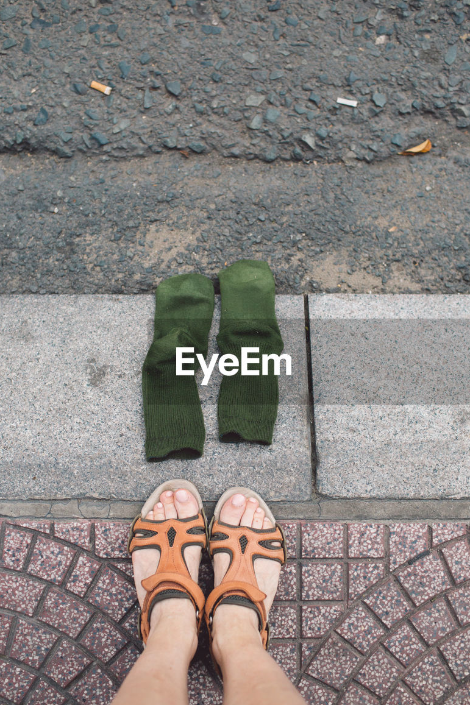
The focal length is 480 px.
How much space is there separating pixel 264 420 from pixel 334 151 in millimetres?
1394

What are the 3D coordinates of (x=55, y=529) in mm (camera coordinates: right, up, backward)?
(-779, -769, -2054)

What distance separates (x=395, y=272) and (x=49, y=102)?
6.37ft

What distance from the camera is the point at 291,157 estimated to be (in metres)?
2.45

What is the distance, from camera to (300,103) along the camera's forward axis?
246cm

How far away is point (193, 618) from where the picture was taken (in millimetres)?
1888

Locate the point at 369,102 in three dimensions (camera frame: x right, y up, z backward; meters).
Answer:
(0.68, 1.27, -2.47)

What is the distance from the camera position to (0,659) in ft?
6.33

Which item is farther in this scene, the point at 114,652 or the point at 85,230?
the point at 85,230

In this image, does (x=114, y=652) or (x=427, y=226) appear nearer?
(x=114, y=652)

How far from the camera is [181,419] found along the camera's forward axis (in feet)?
7.01

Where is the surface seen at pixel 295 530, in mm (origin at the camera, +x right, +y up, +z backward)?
(264, -772, -2078)

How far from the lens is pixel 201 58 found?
2490mm

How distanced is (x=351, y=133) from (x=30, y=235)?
1677 millimetres

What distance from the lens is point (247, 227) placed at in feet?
7.82

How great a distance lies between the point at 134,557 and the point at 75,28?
262 cm

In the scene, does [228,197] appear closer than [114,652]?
No

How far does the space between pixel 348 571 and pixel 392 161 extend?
1.96 meters

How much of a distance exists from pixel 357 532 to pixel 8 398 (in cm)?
167

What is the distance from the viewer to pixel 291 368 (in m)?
2.27

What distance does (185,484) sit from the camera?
6.92 ft
